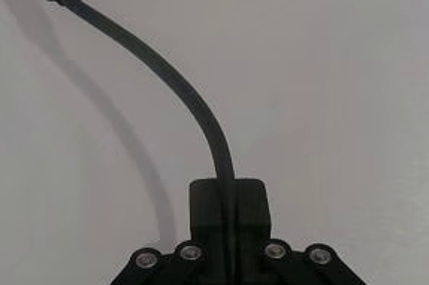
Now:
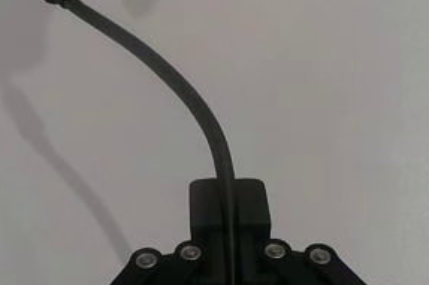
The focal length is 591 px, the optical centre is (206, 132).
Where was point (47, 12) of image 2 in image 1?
out of view
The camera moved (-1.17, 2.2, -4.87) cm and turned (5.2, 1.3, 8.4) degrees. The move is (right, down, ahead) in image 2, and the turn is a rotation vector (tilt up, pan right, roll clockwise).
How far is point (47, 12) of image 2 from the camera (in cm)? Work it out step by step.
In image 1: out of view, so can't triangulate
Depth ≈ 30.4 cm
